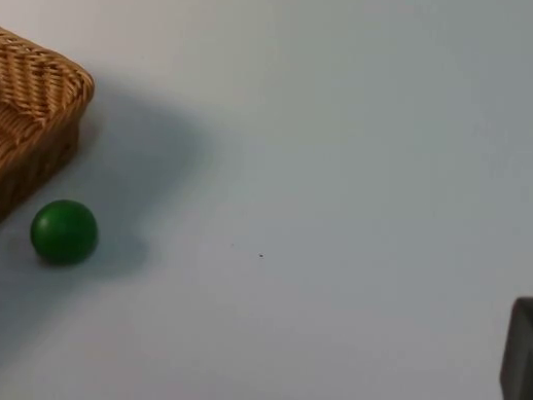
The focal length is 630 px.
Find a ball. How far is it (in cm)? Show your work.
Location: (64, 231)
Opposite edges: (64, 200), (64, 265)
Span in the image = 265 − 200 = 65 px
Physical span ≈ 4.7 cm
Depth = focal length × physical span / span in the image = 630 × 4.7 / 65 = 45.6 cm
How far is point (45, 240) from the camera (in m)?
0.439
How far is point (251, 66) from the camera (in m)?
0.596
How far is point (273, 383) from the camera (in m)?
0.397
